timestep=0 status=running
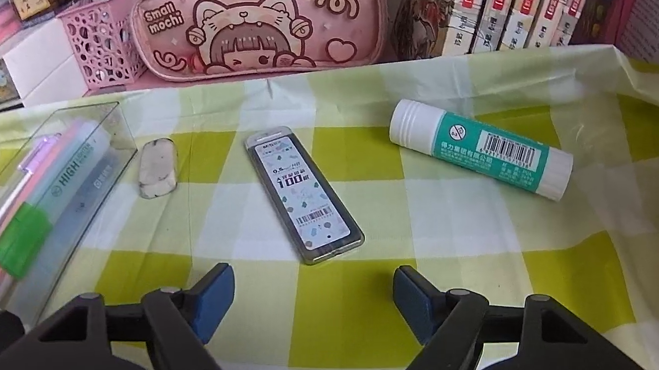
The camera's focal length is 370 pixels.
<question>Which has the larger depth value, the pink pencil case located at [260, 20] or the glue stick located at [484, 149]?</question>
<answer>pink pencil case</answer>
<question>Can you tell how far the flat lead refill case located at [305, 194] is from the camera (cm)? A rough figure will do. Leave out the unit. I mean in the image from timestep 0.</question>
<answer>20</answer>
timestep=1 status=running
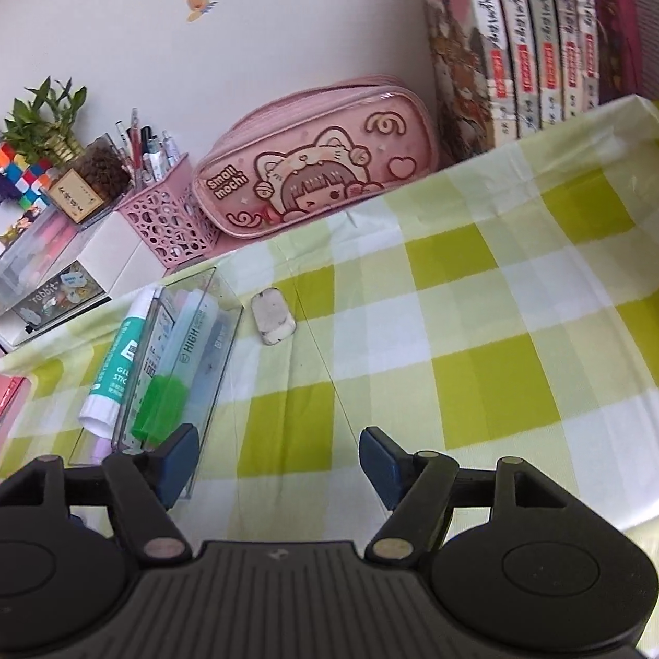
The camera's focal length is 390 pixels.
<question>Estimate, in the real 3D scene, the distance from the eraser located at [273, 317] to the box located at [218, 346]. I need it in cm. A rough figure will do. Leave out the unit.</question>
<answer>4</answer>
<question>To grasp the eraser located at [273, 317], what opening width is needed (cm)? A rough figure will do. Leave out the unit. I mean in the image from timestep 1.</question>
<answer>3</answer>
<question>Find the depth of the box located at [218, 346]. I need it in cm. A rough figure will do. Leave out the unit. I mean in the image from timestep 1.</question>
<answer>28</answer>
